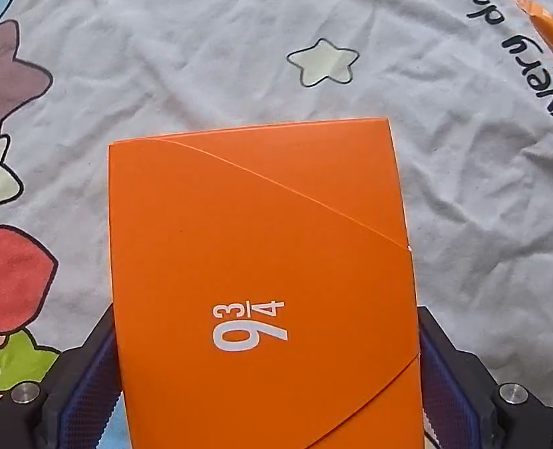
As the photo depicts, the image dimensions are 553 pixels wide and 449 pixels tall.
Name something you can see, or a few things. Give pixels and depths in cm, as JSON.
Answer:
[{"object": "orange box", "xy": [265, 314], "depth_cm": 9.6}]

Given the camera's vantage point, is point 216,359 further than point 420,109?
No

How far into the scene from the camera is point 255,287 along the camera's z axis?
0.096 m

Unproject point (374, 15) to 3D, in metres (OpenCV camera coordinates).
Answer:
(0.053, -0.110, 0.193)

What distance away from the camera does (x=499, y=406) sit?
71mm

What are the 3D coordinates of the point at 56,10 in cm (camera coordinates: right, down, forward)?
(-12.1, -11.6, 17.9)

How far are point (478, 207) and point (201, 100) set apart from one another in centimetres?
13.7

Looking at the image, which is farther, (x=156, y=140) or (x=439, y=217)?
(x=439, y=217)

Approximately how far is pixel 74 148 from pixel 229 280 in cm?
11.5

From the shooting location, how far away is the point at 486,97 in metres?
0.184

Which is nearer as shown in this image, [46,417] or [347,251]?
[46,417]

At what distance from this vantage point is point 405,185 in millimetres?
174

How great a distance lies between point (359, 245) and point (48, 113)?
0.156m

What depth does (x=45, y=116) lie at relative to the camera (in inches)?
6.59

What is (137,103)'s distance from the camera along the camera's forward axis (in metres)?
0.172

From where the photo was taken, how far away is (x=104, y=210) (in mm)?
162

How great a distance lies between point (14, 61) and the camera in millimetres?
171

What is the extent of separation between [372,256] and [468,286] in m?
0.096
